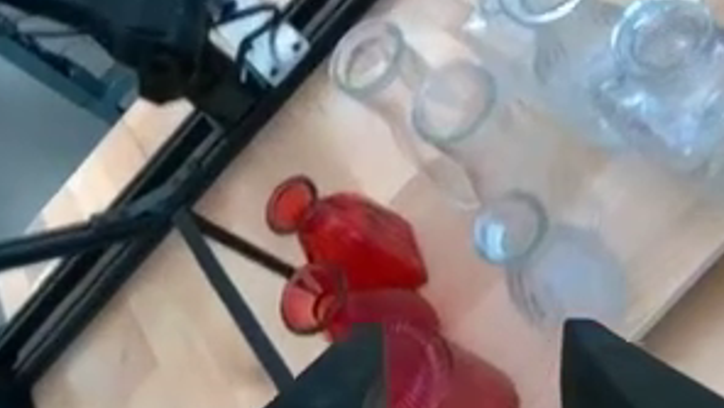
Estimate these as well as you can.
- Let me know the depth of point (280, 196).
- Approximately 49.4 centimeters
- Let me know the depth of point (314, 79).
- Approximately 73.4 centimeters
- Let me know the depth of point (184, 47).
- Approximately 64.9 centimeters
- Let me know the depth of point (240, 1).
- Approximately 77.8 centimeters
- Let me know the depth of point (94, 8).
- Approximately 62.9 centimeters
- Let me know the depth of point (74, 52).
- Approximately 206.5 centimeters
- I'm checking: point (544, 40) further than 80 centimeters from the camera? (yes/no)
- No
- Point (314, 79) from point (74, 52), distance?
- Approximately 152.3 centimeters
